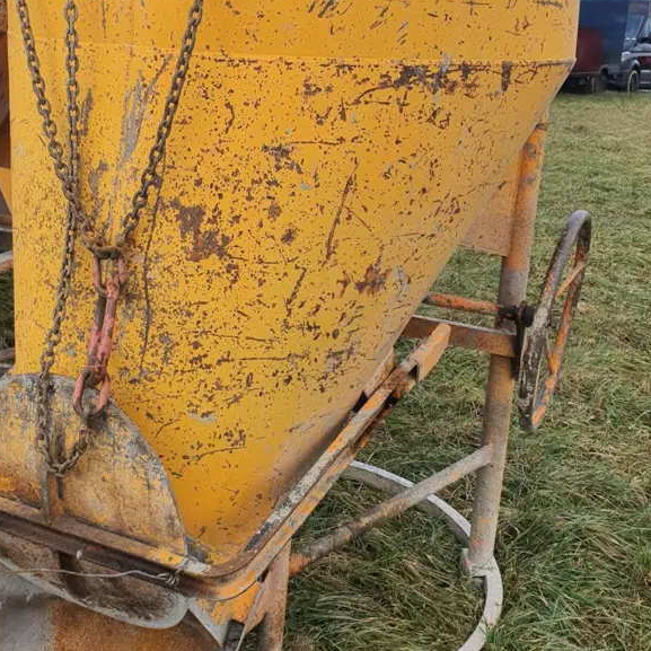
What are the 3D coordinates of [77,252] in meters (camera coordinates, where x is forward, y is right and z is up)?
(1.29, -0.39, 0.12)

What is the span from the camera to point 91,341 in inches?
48.7

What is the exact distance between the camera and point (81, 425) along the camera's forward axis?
4.08 feet

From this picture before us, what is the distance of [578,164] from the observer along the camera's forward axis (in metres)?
9.23

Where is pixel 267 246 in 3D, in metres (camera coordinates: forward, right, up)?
(1.25, -0.09, 0.12)

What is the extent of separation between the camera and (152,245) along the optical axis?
1244 mm

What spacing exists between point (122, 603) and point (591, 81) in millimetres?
17709

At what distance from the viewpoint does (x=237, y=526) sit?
1.46m

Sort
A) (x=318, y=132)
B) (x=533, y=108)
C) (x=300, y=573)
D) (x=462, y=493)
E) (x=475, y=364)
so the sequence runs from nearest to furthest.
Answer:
1. (x=318, y=132)
2. (x=533, y=108)
3. (x=300, y=573)
4. (x=462, y=493)
5. (x=475, y=364)

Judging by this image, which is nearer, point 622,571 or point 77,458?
point 77,458

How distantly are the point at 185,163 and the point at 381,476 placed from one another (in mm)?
1868

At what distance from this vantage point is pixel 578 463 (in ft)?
10.3

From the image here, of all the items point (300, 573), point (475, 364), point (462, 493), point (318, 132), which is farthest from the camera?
point (475, 364)

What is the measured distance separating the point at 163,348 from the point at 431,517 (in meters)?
1.71

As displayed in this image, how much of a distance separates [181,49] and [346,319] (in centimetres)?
51

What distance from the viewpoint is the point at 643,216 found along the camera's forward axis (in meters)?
6.97

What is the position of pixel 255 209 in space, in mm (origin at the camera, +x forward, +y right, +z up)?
(1227, -104, 173)

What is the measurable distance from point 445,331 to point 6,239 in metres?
1.64

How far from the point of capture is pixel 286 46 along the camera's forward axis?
46.0 inches

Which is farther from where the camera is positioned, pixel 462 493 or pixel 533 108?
pixel 462 493

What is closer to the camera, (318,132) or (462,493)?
(318,132)

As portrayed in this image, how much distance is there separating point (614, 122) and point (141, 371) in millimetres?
13285

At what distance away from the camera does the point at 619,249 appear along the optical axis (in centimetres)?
590
